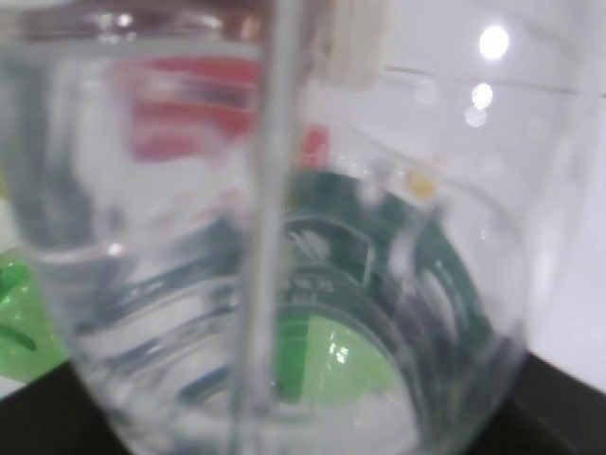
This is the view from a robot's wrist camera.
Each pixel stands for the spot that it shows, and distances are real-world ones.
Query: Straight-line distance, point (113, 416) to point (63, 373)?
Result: 0.012 metres
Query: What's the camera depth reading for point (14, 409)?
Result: 0.065 metres
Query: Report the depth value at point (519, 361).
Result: 0.079 metres
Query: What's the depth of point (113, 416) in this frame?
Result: 0.071 metres
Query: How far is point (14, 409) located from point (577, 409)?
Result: 0.078 metres
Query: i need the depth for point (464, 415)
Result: 0.082 metres
